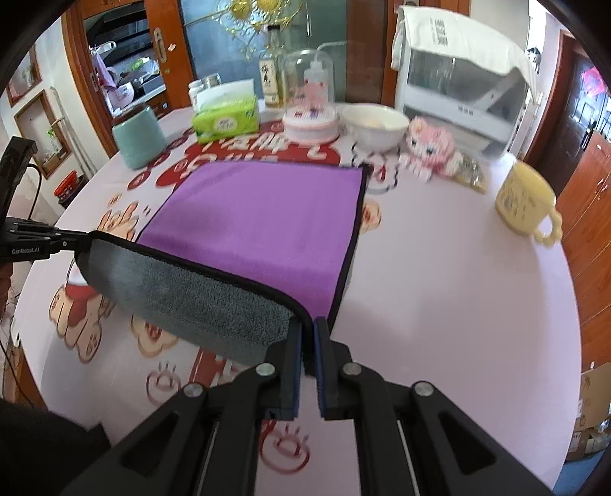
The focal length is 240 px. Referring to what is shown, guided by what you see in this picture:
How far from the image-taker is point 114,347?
195mm

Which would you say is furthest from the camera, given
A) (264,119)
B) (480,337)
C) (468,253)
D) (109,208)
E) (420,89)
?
(264,119)

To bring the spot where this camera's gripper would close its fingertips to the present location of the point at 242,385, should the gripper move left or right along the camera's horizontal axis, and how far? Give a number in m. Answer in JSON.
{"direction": "left", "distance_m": 0.022}

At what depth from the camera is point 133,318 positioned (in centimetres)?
21.6

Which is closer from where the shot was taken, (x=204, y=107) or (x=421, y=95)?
(x=421, y=95)

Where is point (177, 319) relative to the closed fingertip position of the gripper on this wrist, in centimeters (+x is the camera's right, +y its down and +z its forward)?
(-10.0, 0.8, 2.5)

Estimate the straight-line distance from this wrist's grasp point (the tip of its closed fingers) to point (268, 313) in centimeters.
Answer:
2.4

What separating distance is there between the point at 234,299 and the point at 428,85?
1.498 feet

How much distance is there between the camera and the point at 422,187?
0.309 metres

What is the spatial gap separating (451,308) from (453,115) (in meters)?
0.348

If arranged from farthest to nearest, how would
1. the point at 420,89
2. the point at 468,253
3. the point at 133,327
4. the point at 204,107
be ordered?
the point at 204,107 → the point at 420,89 → the point at 468,253 → the point at 133,327

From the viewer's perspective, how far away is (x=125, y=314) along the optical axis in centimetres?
21.9

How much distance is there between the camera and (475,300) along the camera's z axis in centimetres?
21.0

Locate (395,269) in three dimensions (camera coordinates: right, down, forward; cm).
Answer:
(9.5, 0.8, 23.8)

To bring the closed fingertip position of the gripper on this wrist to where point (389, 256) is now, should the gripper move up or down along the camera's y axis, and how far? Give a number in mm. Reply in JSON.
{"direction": "up", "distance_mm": 42}

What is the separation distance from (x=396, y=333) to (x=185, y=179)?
39.3cm

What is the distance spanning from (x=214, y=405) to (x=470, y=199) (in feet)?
1.321

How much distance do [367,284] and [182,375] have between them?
20.7cm

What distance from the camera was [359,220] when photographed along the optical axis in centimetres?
27.1

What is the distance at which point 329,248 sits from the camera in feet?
0.825

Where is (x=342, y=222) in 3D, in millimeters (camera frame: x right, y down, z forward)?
(42, -46, 269)

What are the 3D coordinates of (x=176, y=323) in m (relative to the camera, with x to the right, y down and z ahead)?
(-0.100, 0.047, 0.156)

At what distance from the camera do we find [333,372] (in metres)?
0.074

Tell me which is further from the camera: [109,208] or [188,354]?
[109,208]

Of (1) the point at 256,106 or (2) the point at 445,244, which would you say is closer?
(2) the point at 445,244

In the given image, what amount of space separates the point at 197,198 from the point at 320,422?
32.1 cm

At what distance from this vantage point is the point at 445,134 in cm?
25.6
